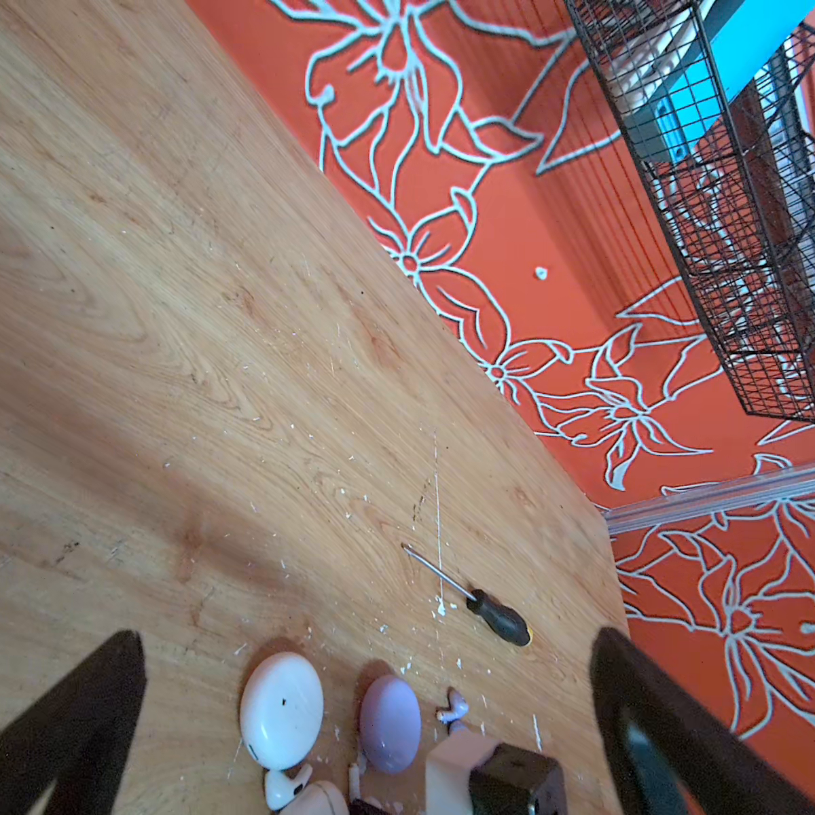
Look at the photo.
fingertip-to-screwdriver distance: 15.7 in
